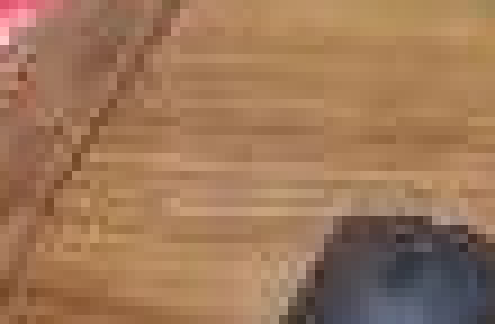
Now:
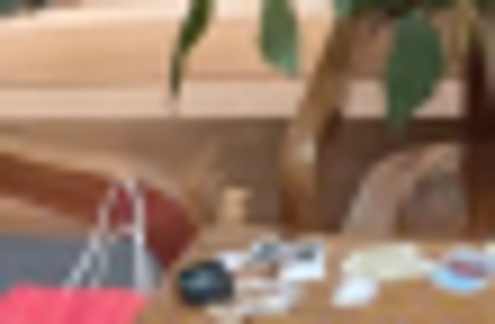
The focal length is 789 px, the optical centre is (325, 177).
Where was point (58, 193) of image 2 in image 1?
out of view
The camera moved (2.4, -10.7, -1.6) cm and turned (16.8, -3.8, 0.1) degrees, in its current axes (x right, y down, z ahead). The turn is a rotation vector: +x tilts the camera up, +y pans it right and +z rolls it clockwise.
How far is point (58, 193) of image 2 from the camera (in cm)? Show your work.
Match in image 1: out of view, so can't triangulate
Depth by eye ≈ 84.7 cm
